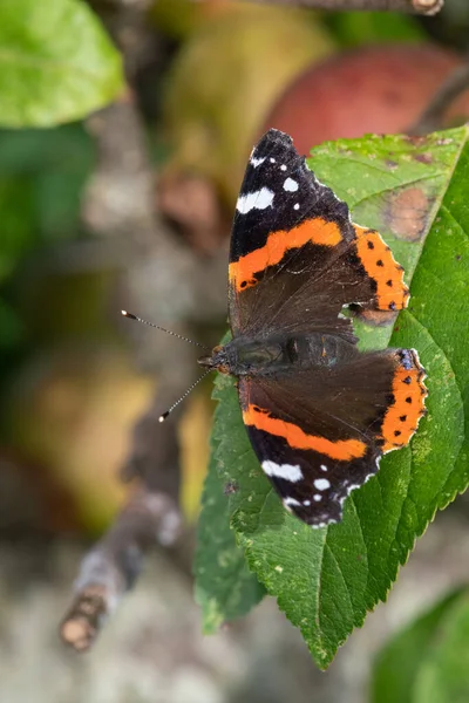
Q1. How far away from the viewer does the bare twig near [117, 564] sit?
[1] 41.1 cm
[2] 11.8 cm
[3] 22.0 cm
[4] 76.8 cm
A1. [3] 22.0 cm

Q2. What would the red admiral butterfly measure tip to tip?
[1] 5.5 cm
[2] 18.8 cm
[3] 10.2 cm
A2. [1] 5.5 cm

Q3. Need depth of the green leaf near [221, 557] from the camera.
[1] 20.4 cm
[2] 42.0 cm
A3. [1] 20.4 cm

